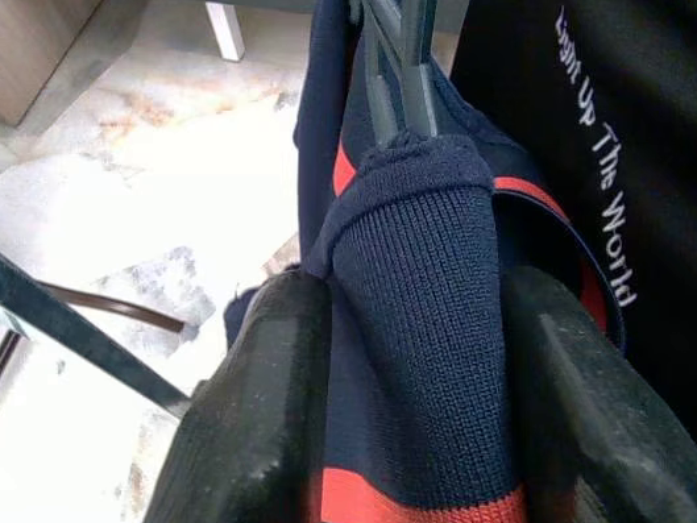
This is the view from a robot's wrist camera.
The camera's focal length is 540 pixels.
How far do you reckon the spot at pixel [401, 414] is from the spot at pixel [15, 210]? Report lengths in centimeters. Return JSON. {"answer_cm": 111.6}
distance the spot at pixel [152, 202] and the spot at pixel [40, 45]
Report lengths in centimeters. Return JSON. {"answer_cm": 38.5}
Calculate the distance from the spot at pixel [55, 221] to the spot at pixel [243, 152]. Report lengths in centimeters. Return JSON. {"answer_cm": 35.9}
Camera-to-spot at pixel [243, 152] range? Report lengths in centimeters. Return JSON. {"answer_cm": 104.1}
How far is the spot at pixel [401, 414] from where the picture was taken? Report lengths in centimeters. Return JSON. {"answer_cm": 8.0}
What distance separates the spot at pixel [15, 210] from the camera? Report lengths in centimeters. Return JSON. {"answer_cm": 100.2}
